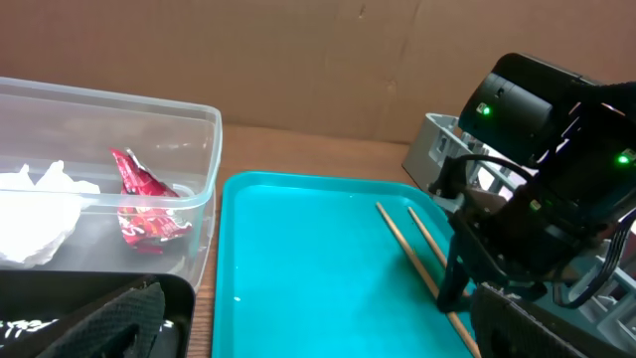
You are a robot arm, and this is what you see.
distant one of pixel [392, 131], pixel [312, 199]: pixel [392, 131]
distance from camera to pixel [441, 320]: 12 inches
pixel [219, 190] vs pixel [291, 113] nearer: pixel [219, 190]
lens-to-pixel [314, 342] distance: 10 inches
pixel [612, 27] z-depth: 26 inches
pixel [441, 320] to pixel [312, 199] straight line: 8 inches
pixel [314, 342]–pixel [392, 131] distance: 20 inches
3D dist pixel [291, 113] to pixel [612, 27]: 27 inches
